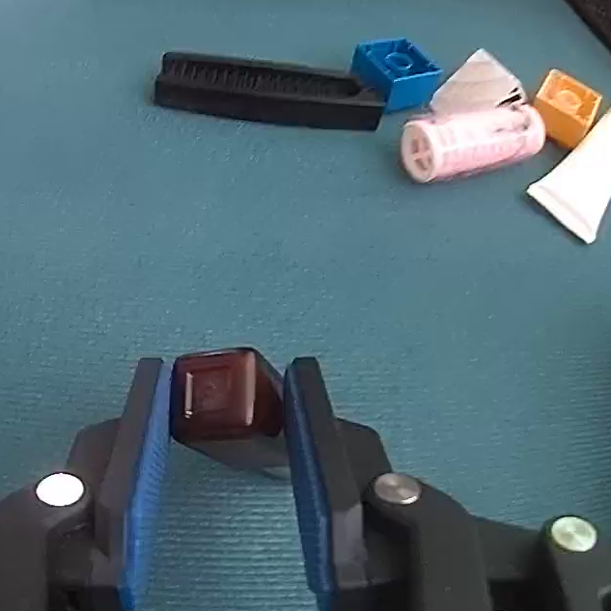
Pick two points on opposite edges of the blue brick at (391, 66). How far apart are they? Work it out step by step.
True size ~ 4.2 cm
Opposite edges: (367, 42), (427, 103)
Size in the image = sqrt((427 - 367)**2 + (103 - 42)**2) = 86 px
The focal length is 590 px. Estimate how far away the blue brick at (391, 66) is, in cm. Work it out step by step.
Distance = focal length * true size / size in the image = 590 * 4.2 / 86 = 28.8 cm
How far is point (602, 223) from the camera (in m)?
0.238
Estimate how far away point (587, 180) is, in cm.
23.7
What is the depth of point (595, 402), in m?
0.174
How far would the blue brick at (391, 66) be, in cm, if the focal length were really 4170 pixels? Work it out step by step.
Distance = focal length * true size / size in the image = 4170 * 4.2 / 86 = 203.7 cm
